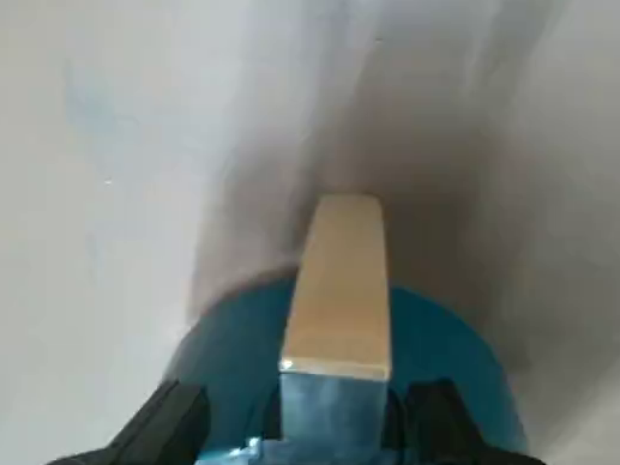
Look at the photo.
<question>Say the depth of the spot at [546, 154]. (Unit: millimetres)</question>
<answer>That's 224 millimetres.</answer>
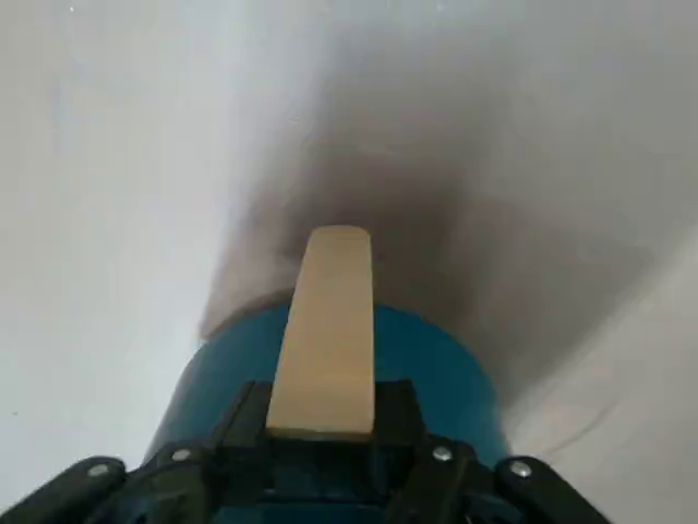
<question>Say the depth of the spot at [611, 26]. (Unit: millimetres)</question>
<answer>That's 185 millimetres.</answer>
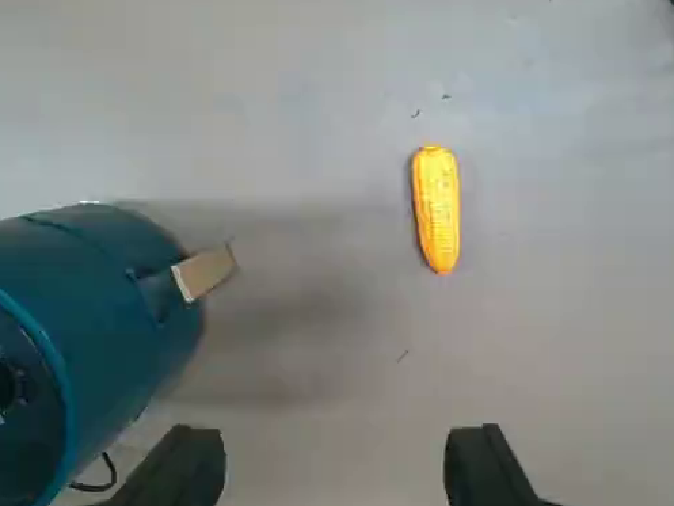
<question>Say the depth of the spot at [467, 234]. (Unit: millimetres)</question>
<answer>That's 572 millimetres.</answer>
